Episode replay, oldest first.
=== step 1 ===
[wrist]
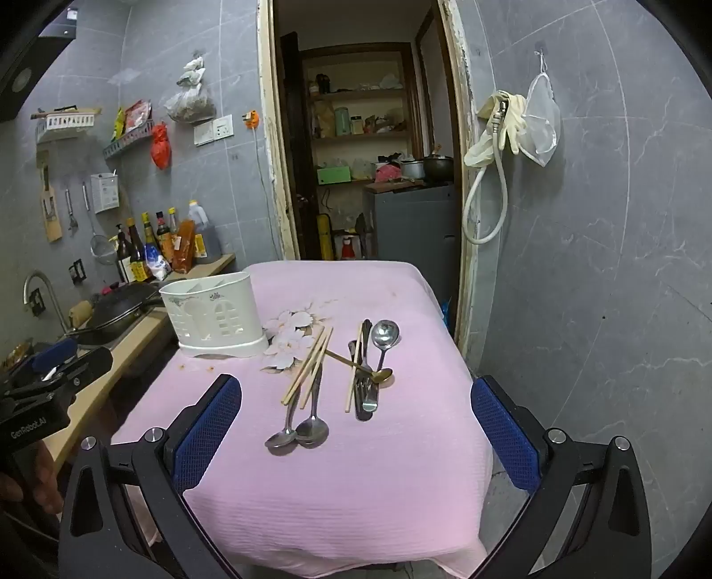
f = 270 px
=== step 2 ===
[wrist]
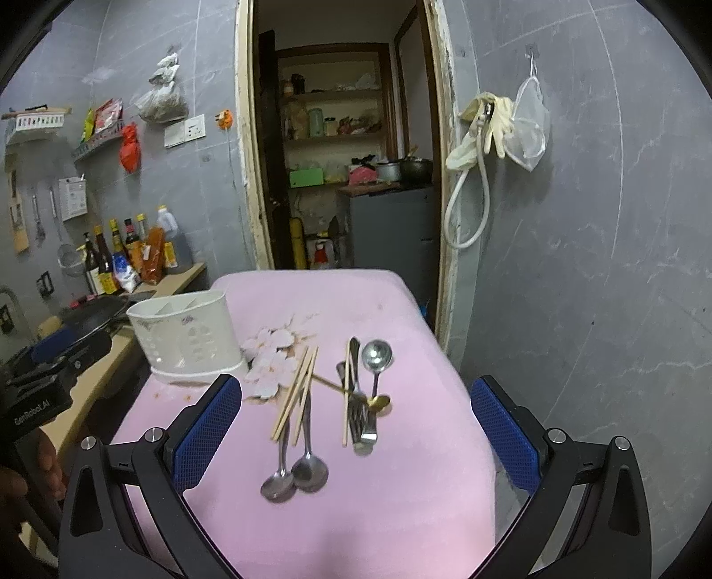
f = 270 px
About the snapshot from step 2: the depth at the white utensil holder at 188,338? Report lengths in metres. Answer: 0.33 m
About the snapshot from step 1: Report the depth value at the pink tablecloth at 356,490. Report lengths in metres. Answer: 0.22 m
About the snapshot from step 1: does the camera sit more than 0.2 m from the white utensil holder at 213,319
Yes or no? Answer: Yes
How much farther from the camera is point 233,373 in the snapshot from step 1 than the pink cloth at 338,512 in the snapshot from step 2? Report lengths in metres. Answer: 0.19 m
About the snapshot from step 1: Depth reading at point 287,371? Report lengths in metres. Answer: 0.39 m
